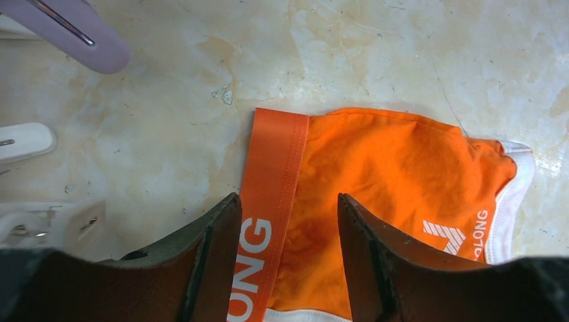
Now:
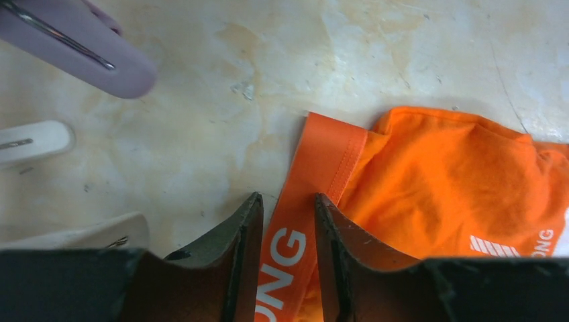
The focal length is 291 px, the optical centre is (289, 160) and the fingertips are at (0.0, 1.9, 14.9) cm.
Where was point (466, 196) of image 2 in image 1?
[416, 185]
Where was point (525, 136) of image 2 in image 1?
[456, 128]
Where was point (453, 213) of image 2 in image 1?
[407, 201]
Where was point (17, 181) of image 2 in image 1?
out of view
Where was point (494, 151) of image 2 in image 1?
[434, 142]
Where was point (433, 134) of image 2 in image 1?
[383, 131]
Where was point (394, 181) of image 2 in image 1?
[353, 175]
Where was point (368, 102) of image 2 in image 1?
[334, 106]
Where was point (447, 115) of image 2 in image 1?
[393, 114]
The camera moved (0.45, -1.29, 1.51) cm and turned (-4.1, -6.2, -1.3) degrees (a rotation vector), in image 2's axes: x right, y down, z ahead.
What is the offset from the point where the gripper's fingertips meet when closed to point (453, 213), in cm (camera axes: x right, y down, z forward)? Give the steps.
Same point in image 1: (407, 201)
Lens distortion: small
With the camera's turn undone = (407, 201) rotated by (4.1, 6.2, 1.3) degrees = (444, 185)
Parallax in y = 185 − 213 = -28 px
Pixels from centre = 185 − 160 = 25 px
Depth = (focal length × move down − pixels from centre × move ahead) ÷ parallax = (291 × (-1.29) − 25 × 1.51) ÷ (-28) = (-375.39 − 37.75) ÷ (-28) = -413.14 ÷ (-28) = 14.8 cm
Right of the camera ≈ 8.5 cm
Down from the camera ≈ 2.7 cm
Offset = (right, down, depth) − fingertips = (8.5, 2.7, 14.8) − (0.0, 1.9, 14.9) = (8.5, 0.8, -0.1) cm
Between the fingers? no
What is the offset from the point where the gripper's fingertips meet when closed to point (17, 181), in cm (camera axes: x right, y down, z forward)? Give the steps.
Same point in image 1: out of view, so can't triangulate
Depth ≈ 14.6 cm
Right of the camera ≈ -13.9 cm
Down from the camera ≈ 1.1 cm
Offset = (right, down, depth) − fingertips = (-13.9, 1.1, 14.6) − (0.0, 1.9, 14.9) = (-13.9, -0.8, -0.3) cm
Between the fingers? no
